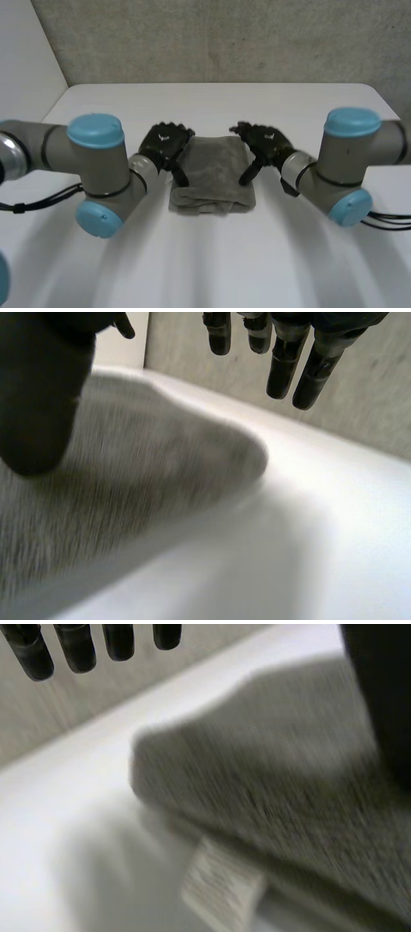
Query: Give the 3D distance separating pixel <43, 781> and pixel <265, 637>. Measure in centimeters.
Result: 57.3
Query: Estimate the distance from the camera to pixel <133, 707>. Measure in centimeters.
Result: 57.1
Query: Which one is less deep in the scene, pixel <43, 781> or pixel <267, 650>?
Result: pixel <43, 781>
Query: Checking: how far is pixel <265, 637> from my camera right now in centimeters?
Result: 74.3
